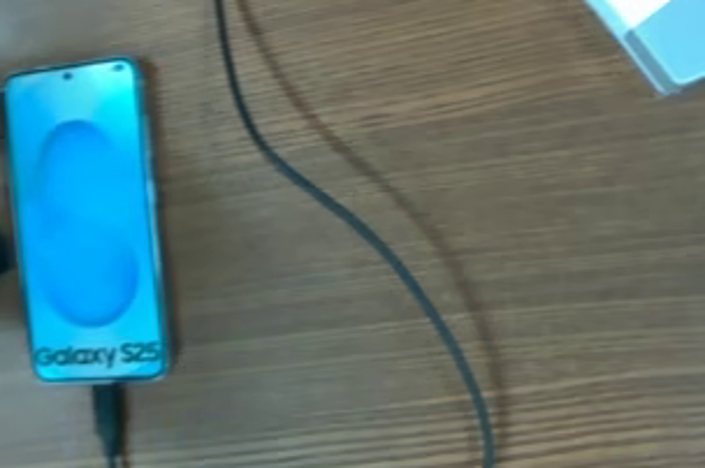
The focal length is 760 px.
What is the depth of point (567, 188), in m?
0.312
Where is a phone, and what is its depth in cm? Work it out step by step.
Location: (70, 105)
Endpoints: (70, 64), (100, 380)
Size in the image = sqrt((100 - 70)^2 + (380 - 64)^2) = 317 px
Actual size: about 14.4 cm
Distance from the camera = focal length * actual size / size in the image = 760 * 14.4 / 317 = 34.5 cm
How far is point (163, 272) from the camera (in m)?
0.344
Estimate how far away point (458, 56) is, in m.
0.318
